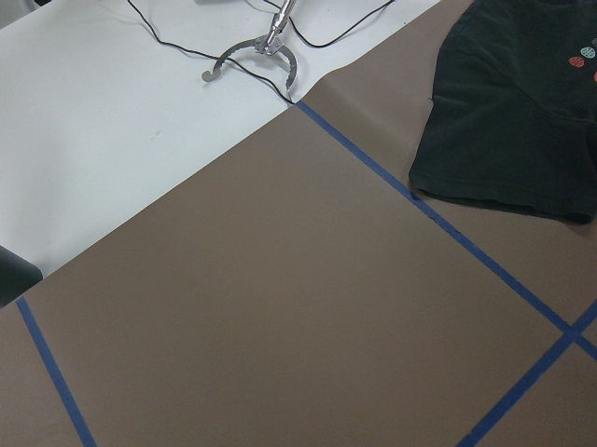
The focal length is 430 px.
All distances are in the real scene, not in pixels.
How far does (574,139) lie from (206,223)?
1.404 feet

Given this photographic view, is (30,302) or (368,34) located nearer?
(30,302)

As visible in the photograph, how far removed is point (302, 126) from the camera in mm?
548

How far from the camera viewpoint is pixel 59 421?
0.41 m

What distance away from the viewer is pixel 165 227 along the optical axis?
0.50 meters

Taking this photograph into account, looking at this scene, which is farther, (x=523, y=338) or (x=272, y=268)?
(x=272, y=268)

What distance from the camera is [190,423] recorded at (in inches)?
15.82

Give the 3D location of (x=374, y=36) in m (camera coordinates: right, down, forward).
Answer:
(0.133, -0.333, 0.761)

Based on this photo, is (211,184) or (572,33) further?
(572,33)

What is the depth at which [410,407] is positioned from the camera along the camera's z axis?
38.6cm

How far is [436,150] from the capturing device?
0.51m

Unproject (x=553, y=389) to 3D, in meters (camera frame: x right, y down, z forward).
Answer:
(0.223, 0.144, 0.378)

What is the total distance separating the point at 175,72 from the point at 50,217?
0.33 metres

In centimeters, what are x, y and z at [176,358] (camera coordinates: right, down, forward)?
(-12.1, 13.2, 43.2)

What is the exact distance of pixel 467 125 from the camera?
0.52 m

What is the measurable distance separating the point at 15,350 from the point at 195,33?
2.048 feet

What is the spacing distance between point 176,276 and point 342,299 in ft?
0.60

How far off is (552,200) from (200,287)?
0.39 metres

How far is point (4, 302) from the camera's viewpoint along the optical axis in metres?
0.54

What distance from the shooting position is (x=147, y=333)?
0.45m

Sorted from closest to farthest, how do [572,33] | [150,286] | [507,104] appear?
[150,286] < [507,104] < [572,33]

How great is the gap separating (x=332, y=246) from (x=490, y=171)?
0.643ft

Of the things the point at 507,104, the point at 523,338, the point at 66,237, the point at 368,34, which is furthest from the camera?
the point at 368,34
